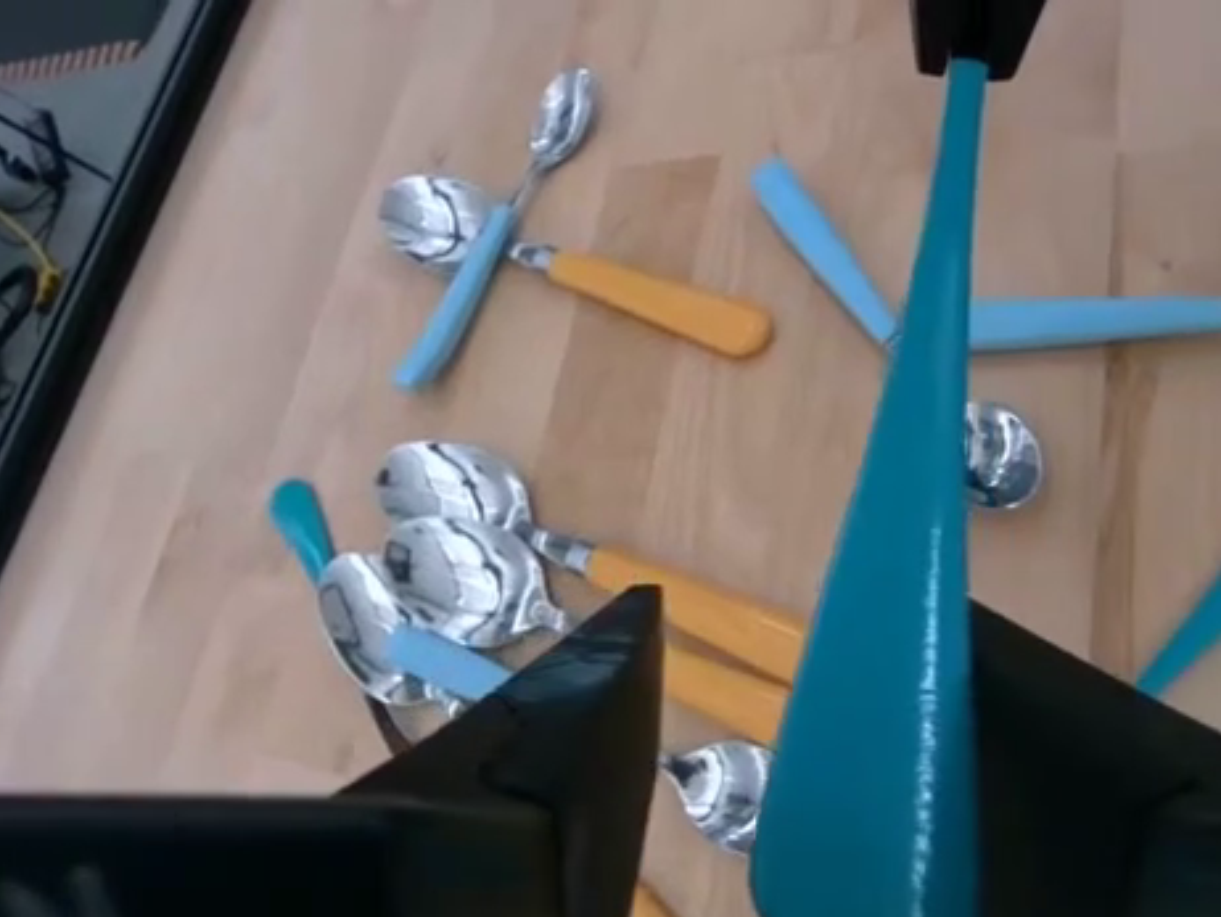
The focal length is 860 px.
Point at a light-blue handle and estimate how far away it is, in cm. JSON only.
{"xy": [424, 360], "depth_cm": 34.0}
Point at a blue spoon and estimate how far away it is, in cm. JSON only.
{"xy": [865, 836], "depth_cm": 7.6}
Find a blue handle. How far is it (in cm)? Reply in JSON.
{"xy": [297, 506], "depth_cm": 35.3}
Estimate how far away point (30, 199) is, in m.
2.389
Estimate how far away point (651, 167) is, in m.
0.344
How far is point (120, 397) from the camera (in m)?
0.436
